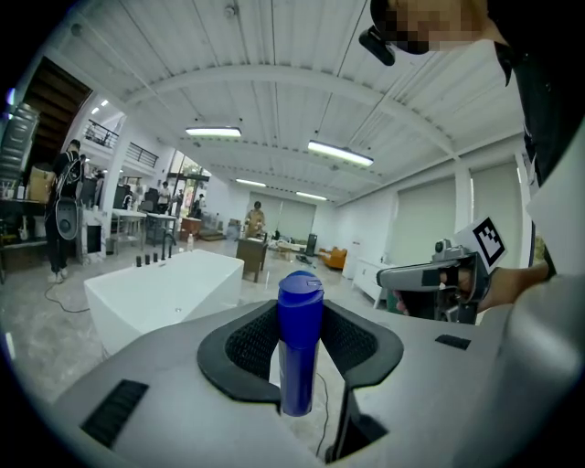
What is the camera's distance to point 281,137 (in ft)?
8.09

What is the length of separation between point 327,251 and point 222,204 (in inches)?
187.88

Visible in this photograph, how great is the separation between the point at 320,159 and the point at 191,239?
2.96m

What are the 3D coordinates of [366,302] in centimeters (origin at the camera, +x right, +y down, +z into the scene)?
(138.3, 135.4, 245.5)

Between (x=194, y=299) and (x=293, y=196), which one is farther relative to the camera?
(x=293, y=196)

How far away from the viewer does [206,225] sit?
5290 millimetres

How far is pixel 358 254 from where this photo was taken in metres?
3.93

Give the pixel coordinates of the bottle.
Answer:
(300, 345)

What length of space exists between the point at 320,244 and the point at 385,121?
183.27 inches

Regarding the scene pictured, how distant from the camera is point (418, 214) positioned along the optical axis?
7.571ft

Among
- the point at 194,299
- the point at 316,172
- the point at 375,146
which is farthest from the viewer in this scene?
the point at 316,172

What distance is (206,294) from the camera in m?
0.81

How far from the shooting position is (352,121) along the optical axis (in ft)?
5.46

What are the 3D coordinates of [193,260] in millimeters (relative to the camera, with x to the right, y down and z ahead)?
(-1117, 286, 1287)

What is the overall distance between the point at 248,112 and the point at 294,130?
871 mm

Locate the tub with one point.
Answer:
(165, 289)

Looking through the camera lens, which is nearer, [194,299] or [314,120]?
[194,299]

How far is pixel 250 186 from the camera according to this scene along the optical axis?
524.9cm

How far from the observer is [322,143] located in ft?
6.61
